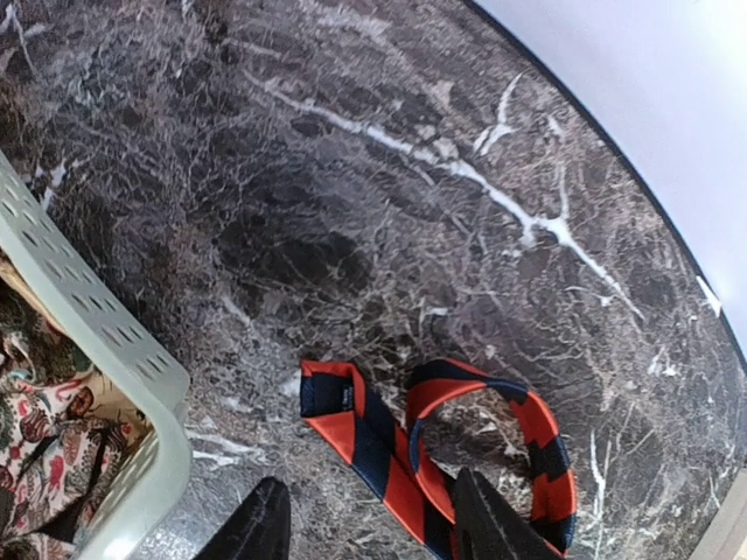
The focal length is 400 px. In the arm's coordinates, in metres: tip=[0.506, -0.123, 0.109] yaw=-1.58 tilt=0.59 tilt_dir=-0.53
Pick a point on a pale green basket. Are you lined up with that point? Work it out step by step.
Pale green basket: pixel (148, 487)
Where the gripper would land: (319, 426)
Gap right in the image ≈ -0.056 m
Gap up in the image ≈ 0.003 m
Image right, in the arm's axes = (cos(yaw), sin(yaw)) = (cos(-1.58), sin(-1.58)) = (-0.009, -1.000)
Image up, in the arm's axes = (-sin(yaw), cos(yaw)) = (1.000, -0.009)
Move = gap right * image right + gap up * image up = -0.056 * (-0.009, -1.000) + 0.003 * (1.000, -0.009) = (0.004, 0.056) m
Target = tip + move = (0.506, -0.123) + (0.004, 0.056) = (0.510, -0.067) m
Distance to move = sqrt(0.004^2 + 0.056^2) = 0.056 m
Lined up (within 0.02 m)? 0.056 >= 0.02, so no
